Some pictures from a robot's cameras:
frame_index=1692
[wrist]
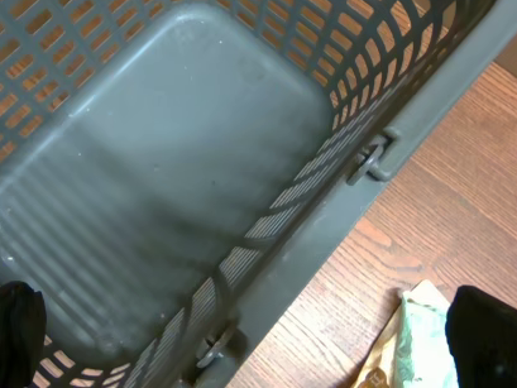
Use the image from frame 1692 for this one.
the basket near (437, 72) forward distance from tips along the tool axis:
8.7 centimetres
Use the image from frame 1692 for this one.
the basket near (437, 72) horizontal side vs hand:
right
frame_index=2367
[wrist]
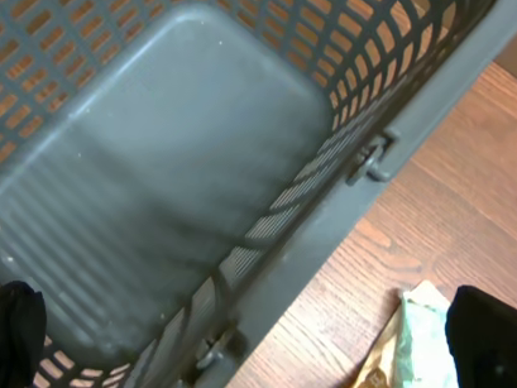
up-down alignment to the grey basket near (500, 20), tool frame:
5.1 centimetres up
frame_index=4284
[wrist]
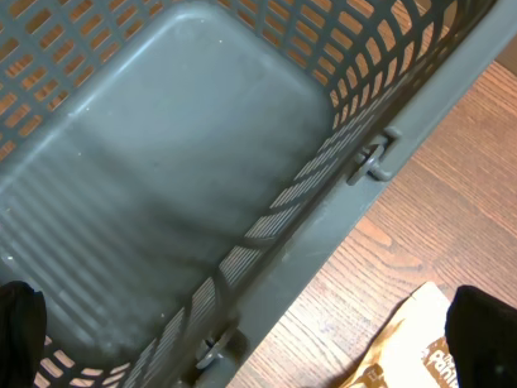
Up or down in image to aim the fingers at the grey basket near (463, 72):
up
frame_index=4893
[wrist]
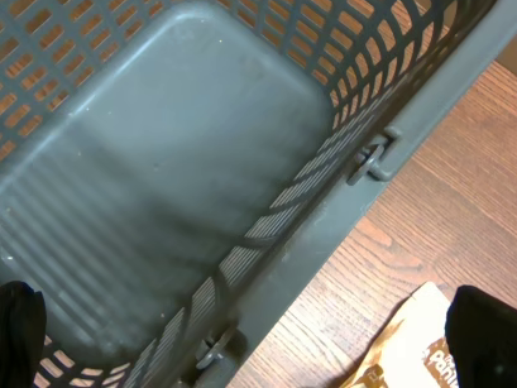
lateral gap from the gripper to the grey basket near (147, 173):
9.6 centimetres left
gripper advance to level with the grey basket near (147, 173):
31.3 centimetres
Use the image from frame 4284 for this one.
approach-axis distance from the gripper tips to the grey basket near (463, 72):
8.2 centimetres
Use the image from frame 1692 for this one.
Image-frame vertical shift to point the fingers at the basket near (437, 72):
up
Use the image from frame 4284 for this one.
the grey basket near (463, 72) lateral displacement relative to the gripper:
8.5 centimetres right
